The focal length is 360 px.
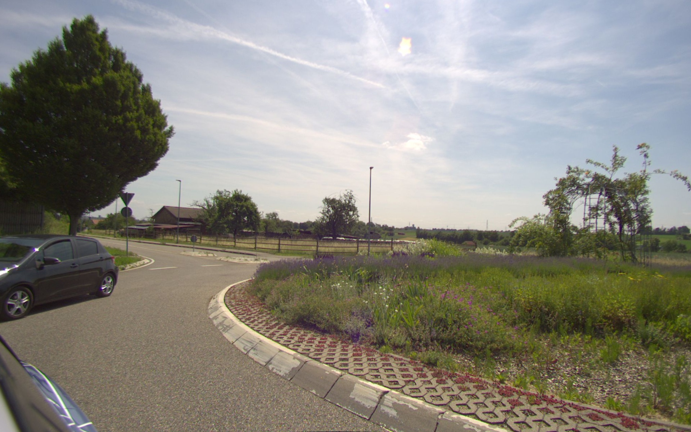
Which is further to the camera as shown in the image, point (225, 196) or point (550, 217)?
point (225, 196)

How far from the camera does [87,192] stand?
16477 millimetres

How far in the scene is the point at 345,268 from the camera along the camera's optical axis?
24.2 feet

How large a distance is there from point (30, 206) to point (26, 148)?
32.8 feet

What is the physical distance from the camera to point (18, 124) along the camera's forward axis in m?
14.3

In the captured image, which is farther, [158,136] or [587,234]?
[158,136]

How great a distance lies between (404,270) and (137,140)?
1471 centimetres

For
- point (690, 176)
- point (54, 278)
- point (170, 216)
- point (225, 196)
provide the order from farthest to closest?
point (170, 216), point (225, 196), point (690, 176), point (54, 278)

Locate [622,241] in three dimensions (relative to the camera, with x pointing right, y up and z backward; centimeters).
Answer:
(897, -80, -1140)

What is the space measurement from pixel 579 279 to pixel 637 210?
24.5 feet

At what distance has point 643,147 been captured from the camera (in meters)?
10.2

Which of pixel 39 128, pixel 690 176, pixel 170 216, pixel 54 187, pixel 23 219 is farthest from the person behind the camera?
pixel 170 216

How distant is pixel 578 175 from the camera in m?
11.5

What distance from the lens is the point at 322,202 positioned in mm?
51135

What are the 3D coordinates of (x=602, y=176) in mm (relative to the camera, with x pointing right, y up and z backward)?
(8279, 1175, -11318)

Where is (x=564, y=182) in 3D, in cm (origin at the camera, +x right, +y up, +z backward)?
(707, 100, -1131)

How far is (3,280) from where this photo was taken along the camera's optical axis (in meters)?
6.32

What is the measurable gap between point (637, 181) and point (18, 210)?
1201 inches

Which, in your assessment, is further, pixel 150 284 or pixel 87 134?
pixel 87 134

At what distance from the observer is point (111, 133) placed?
15730 millimetres

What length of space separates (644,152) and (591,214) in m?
2.41

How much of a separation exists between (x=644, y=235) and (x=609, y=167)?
2.23 m

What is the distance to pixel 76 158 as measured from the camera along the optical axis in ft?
52.0
